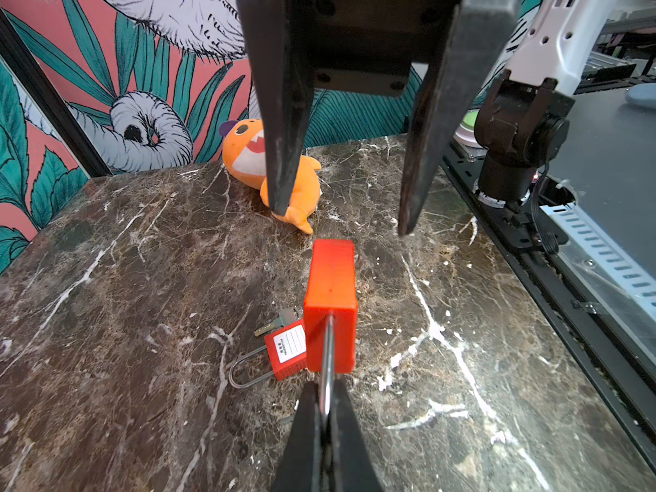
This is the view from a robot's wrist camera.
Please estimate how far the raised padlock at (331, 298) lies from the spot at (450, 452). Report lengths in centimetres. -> As the crow flies, the raised padlock at (331, 298) to the spot at (450, 452) is 20.0 centimetres.
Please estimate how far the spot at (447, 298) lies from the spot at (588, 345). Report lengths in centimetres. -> As the crow flies, the spot at (447, 298) to the spot at (588, 345) is 12.5 centimetres.
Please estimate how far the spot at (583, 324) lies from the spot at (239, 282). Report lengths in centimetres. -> As the crow flies, the spot at (583, 324) to the spot at (239, 282) is 37.5 centimetres.
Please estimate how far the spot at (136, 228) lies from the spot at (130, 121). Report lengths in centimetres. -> As the crow flies, the spot at (136, 228) to the spot at (130, 121) is 28.4 centimetres.
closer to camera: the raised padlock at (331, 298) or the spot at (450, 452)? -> Between the raised padlock at (331, 298) and the spot at (450, 452), the one more in the foreground is the raised padlock at (331, 298).
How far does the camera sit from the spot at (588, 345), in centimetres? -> The range from the camera to the spot at (588, 345) is 26.5 centimetres.
